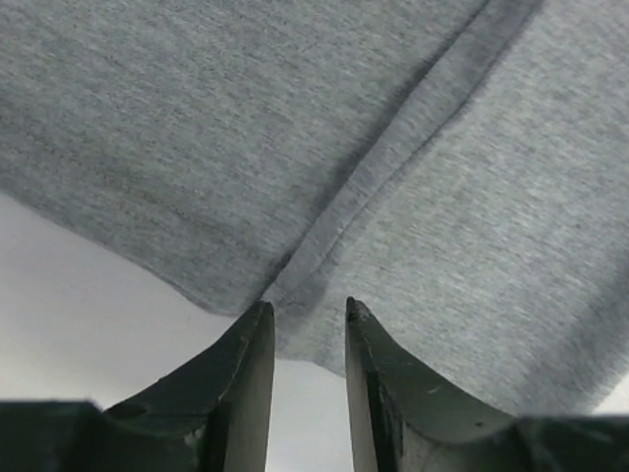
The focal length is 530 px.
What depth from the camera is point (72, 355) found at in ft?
0.58

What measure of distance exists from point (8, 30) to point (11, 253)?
0.07m

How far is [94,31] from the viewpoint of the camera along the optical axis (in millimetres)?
127

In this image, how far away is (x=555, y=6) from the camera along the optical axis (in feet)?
0.42

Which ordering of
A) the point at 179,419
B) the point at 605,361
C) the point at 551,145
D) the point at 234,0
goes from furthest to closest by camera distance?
the point at 605,361
the point at 551,145
the point at 234,0
the point at 179,419

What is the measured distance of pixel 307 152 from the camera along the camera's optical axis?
0.471ft

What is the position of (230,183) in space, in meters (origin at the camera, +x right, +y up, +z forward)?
(-0.023, 0.014, 0.145)

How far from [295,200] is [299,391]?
0.256 ft

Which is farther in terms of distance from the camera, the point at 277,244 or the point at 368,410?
the point at 277,244

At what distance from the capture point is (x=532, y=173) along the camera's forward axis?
0.494 feet

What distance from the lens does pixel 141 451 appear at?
1.72 inches

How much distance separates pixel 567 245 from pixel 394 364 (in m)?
0.09

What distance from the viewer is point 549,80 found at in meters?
0.14

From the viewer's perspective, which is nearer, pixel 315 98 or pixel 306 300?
pixel 315 98

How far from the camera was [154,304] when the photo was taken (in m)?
0.17

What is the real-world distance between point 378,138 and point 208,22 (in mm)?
52

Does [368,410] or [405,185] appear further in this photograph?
[405,185]

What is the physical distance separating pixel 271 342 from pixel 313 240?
0.110 ft

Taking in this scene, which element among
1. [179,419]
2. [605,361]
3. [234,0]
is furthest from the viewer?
[605,361]

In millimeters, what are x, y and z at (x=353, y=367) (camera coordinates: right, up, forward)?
(9, -30, 120)

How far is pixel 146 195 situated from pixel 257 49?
5.1 cm

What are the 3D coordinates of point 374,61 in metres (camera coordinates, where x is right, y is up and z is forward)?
(0.015, 0.044, 0.134)

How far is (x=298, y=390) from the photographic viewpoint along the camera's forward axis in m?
0.19
